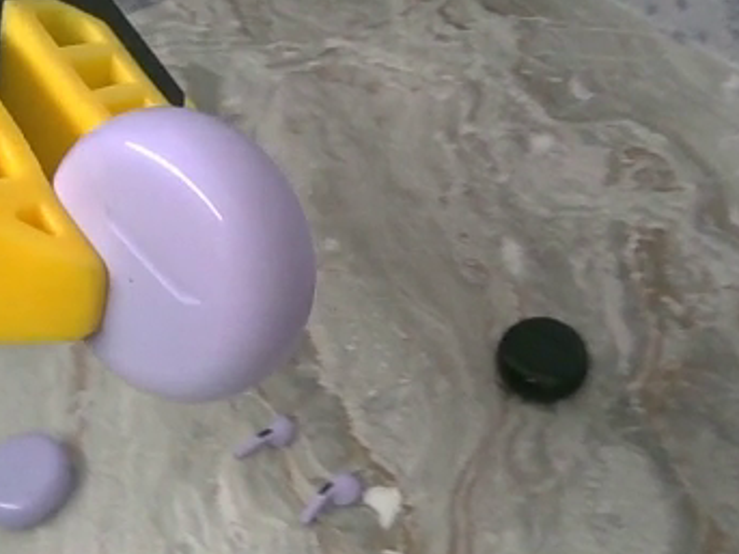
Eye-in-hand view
The black disc at (541, 361) has a width of 4.8 centimetres.
From where the picture was taken, the earbuds is about 41.1 centimetres away.
The lilac disc at (26, 479) has a depth from the camera of 42.0 centimetres.
